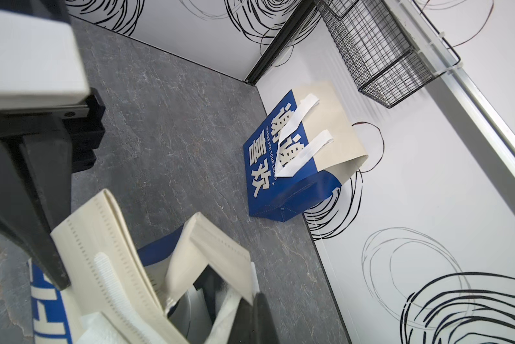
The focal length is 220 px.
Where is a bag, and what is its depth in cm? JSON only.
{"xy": [305, 152], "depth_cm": 40.1}
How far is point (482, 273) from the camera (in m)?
0.399
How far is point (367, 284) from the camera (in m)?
0.543
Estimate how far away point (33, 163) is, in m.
0.111
